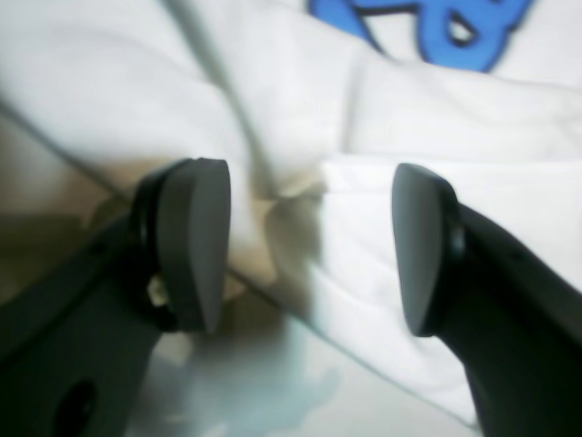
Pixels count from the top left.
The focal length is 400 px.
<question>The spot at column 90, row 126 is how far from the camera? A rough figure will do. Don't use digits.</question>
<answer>thirteen centimetres</answer>
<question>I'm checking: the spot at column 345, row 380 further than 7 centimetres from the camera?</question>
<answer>yes</answer>
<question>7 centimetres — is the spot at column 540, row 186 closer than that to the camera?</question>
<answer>no</answer>
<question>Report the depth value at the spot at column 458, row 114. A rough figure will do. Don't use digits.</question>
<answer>sixteen centimetres</answer>
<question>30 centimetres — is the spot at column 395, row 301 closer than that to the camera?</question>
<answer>yes</answer>
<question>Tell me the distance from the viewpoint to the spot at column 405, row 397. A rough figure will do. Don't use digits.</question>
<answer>seventeen centimetres</answer>
